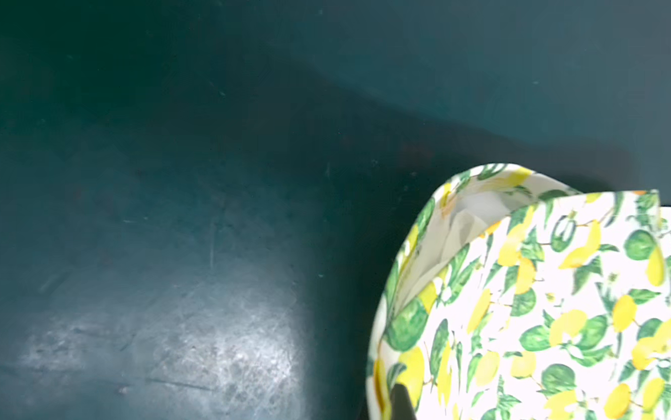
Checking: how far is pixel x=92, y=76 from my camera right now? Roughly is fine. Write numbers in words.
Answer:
Twelve centimetres
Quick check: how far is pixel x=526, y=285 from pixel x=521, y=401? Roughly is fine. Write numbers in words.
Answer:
Eight centimetres
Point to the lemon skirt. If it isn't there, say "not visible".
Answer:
x=557, y=344
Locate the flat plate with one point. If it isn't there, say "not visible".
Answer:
not visible
